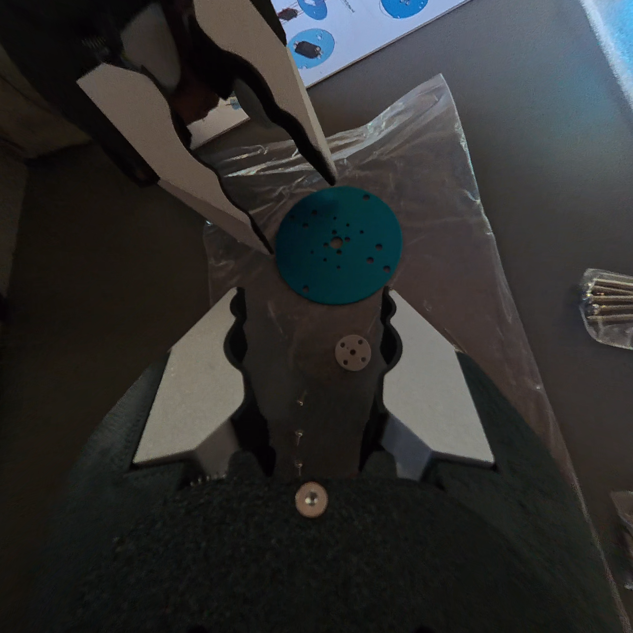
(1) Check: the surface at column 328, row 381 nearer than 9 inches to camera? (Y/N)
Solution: Y
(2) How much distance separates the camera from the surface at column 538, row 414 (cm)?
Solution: about 13.2 centimeters
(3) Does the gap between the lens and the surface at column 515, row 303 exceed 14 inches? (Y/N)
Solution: N
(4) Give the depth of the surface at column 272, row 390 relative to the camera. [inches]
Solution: about 6.1 inches
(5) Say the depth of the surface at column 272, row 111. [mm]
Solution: about 138 millimeters
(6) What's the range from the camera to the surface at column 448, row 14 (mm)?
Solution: about 195 millimeters
